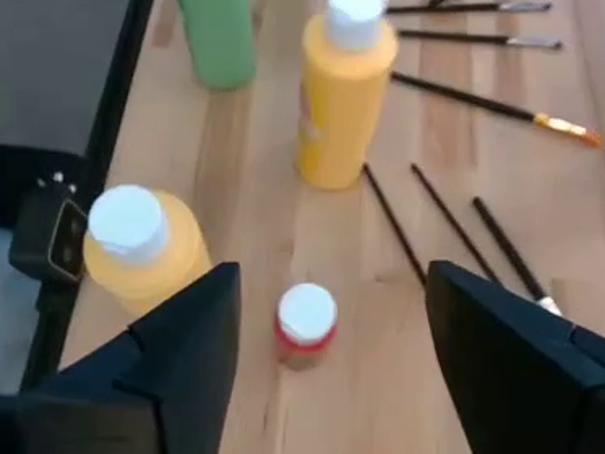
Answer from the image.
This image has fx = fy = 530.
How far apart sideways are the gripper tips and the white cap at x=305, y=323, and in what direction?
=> 0.006 m to the left
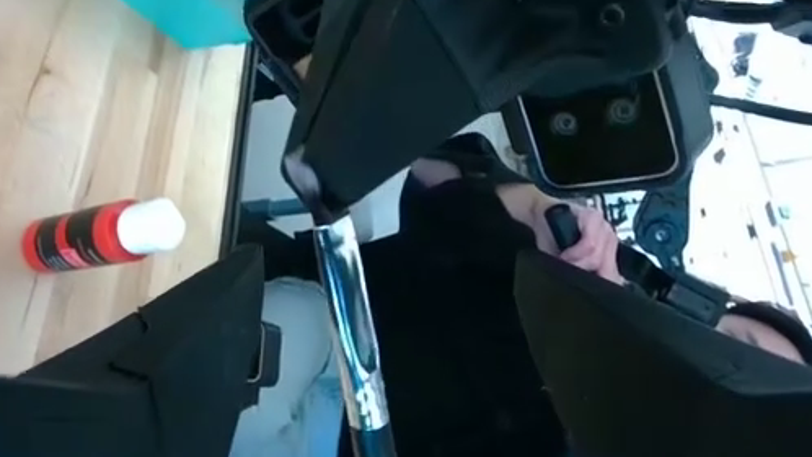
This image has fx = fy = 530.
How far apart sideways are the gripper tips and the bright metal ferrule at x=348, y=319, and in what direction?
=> 0.009 m to the left
